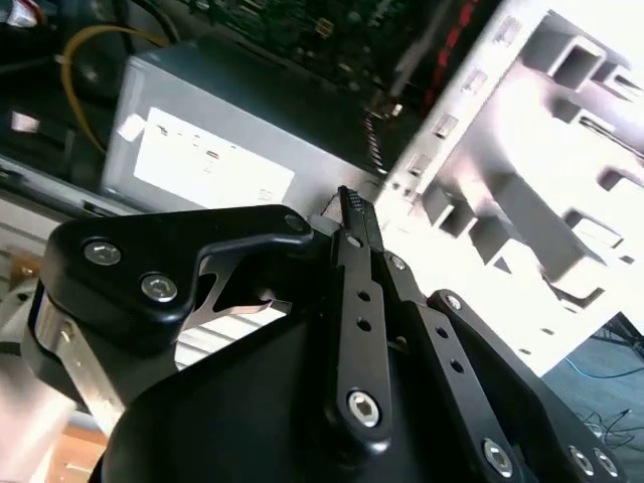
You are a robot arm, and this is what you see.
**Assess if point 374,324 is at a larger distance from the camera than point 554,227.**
no

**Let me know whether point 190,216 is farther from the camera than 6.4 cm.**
yes

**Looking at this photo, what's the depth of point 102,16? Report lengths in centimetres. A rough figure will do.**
32

